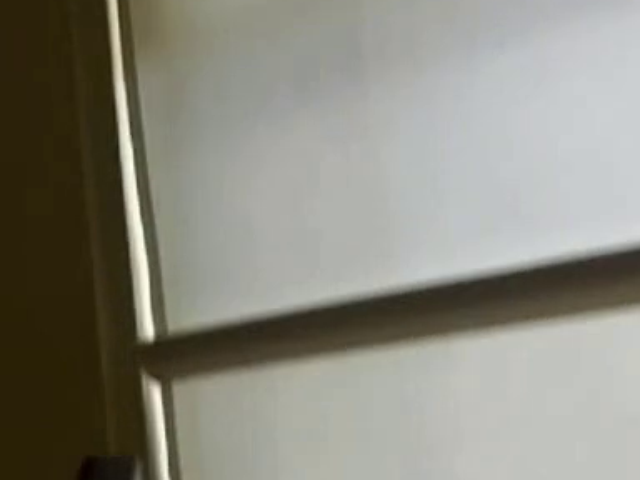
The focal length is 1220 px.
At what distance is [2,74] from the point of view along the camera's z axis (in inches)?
23.49

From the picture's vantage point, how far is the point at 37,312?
574 millimetres

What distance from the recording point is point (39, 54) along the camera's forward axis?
589 millimetres

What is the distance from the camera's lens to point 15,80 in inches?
23.35

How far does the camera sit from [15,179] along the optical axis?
58.8 centimetres
